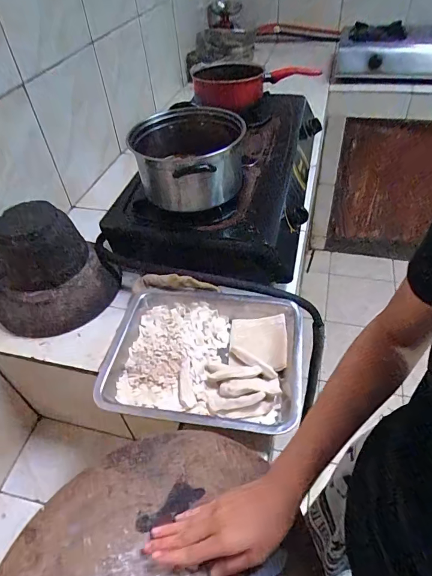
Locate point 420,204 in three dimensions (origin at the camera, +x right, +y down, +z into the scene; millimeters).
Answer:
(948, -384, 1756)

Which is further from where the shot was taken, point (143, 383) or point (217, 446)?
point (143, 383)

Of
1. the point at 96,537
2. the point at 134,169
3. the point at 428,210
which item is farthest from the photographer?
the point at 428,210

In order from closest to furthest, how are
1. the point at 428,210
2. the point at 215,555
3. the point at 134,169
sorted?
the point at 215,555, the point at 134,169, the point at 428,210

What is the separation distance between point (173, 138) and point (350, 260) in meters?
1.44

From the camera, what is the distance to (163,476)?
463mm

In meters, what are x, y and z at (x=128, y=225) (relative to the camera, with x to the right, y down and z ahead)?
(-0.167, -0.118, 0.722)

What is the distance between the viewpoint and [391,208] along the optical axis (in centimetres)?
181.0

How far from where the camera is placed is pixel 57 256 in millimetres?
687

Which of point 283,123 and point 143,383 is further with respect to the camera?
point 283,123

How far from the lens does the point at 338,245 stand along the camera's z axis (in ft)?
6.61

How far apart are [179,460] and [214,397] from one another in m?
0.12

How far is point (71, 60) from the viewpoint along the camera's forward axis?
99.7cm

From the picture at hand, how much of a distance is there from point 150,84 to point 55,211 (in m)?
1.37

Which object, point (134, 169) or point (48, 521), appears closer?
point (48, 521)

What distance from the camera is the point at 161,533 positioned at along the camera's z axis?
0.41 meters

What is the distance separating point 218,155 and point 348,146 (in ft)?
4.17

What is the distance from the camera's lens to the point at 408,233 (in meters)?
1.84

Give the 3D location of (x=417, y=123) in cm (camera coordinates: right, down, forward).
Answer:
(83.5, -68.1, 157.1)

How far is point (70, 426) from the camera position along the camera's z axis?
2.826 ft

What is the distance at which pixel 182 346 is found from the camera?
2.091 feet

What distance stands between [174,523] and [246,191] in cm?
58.3

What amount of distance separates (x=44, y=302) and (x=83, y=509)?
1.210 feet
